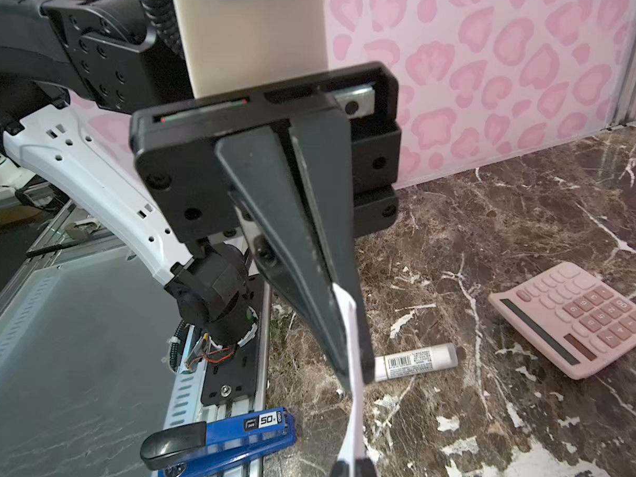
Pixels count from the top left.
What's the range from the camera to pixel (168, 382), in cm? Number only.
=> 49.5
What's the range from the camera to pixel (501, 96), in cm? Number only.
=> 65.0
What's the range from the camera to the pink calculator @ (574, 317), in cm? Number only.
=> 36.7
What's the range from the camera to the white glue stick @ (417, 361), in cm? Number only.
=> 38.7
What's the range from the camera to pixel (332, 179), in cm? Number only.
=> 11.1
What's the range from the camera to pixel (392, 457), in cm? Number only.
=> 34.7
